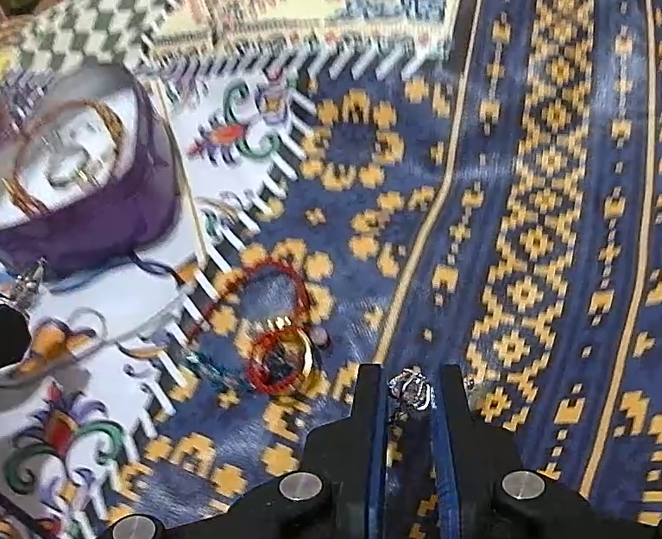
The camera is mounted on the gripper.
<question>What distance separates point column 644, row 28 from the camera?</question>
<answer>I'd estimate 16.2 cm.</answer>
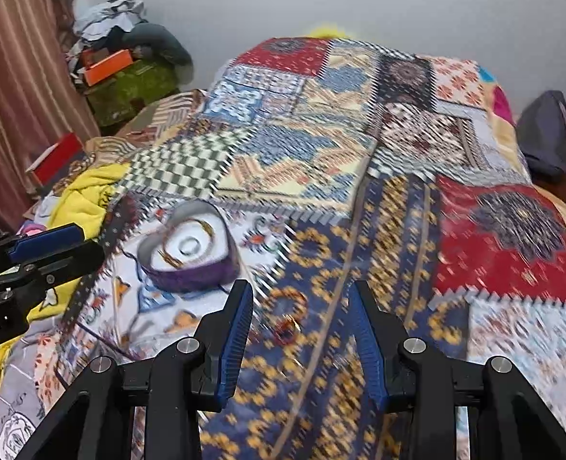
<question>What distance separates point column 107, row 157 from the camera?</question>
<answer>I'd estimate 84.3 cm.</answer>
